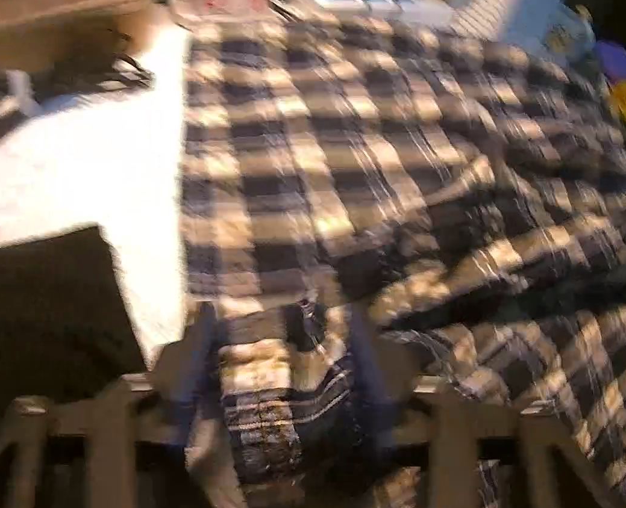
Input: which is deeper the point at [449, 141] or the point at [144, 248]
Output: point at [449, 141]
Input: which is deeper the point at [139, 268] or the point at [96, 41]
Output: point at [96, 41]
Input: which is deeper the point at [36, 96] or the point at [535, 82]
Output: point at [535, 82]
Input: Camera-to-point at [90, 53] range in inches? Number only.
Output: 7.5
Input: Distance between the point at [36, 96] and the point at [535, 82] please
[inches] Number only.
Output: 16.4
